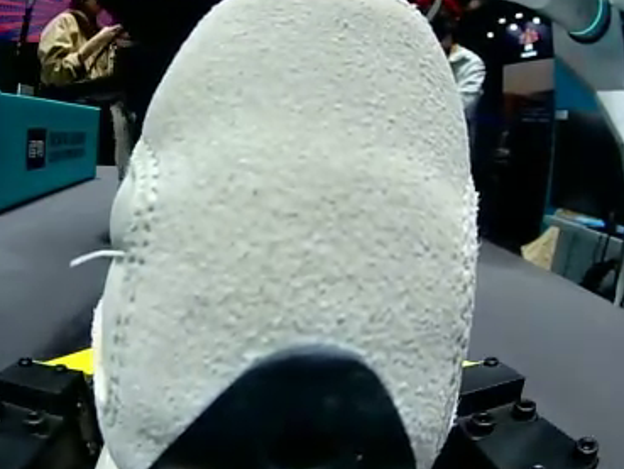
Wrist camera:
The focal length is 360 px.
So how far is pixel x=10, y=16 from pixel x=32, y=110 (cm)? 556.3 centimeters.
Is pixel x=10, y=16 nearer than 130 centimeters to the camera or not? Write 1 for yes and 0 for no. 0
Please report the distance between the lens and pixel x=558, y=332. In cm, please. 20.3 centimeters.
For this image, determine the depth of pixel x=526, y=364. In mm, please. 165 millimeters.
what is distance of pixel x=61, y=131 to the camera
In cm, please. 43.6 centimeters.
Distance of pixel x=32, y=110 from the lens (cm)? 33.9 centimeters.
